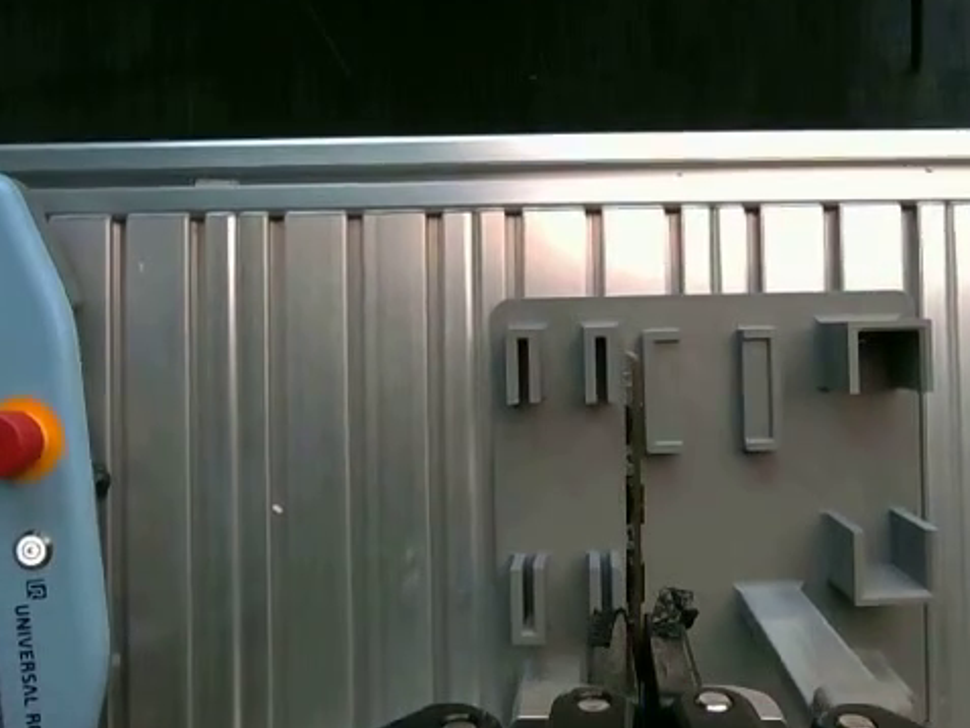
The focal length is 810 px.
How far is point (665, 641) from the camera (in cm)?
14.9
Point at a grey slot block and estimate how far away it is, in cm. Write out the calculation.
Pixel: (759, 358)
Opposite edges: (759, 326), (759, 452)
Size in pixels = 452 - 326 = 126 px
Physical size ≈ 6.0 cm
Depth = focal length × physical size / size in pixels = 810 × 6.0 / 126 = 38.6 cm
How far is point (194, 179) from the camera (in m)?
0.405
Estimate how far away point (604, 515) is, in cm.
39.2
